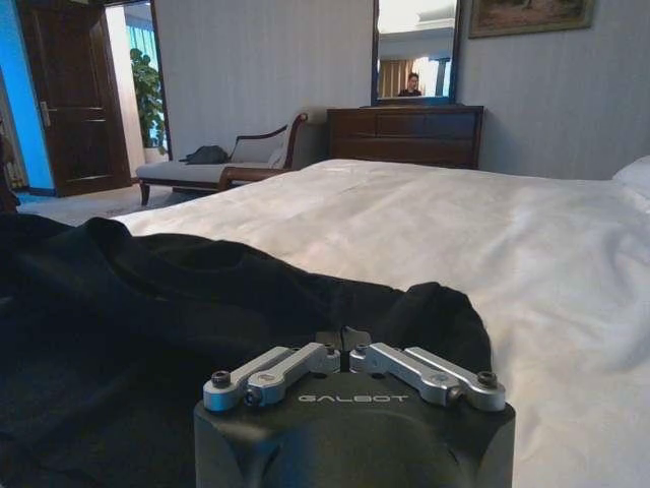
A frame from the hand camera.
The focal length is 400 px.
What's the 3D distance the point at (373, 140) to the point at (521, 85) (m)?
Close to 1.193 metres.

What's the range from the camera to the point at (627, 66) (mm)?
It's about 2721 millimetres away.

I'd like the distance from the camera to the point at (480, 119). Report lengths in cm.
Estimated at 274.7 centimetres.

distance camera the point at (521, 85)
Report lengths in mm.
Its depth is about 2998 millimetres.

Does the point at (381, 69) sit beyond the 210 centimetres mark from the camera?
Yes

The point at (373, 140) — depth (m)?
It's 3.074 metres away.

